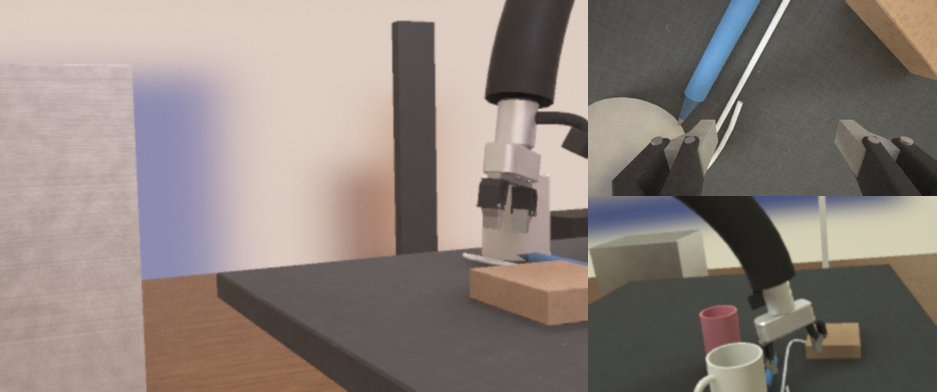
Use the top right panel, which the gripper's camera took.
Pointing the fingers straight at the marker calls for a shift of 3.7 centimetres left and 4.3 centimetres up.
Looking down the gripper's axis, the fingertips are behind the marker by 2.2 centimetres.
